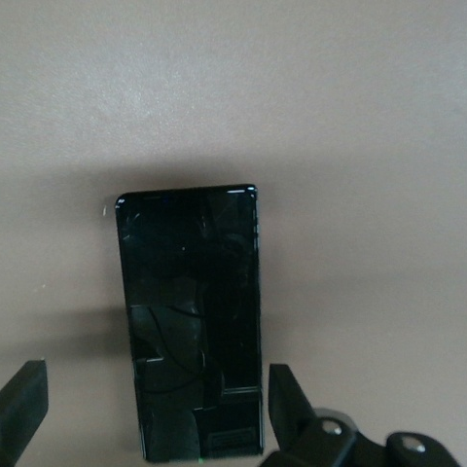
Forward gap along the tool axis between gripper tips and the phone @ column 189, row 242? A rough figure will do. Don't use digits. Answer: three centimetres
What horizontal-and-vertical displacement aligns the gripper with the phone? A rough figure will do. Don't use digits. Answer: right one centimetre / up five centimetres
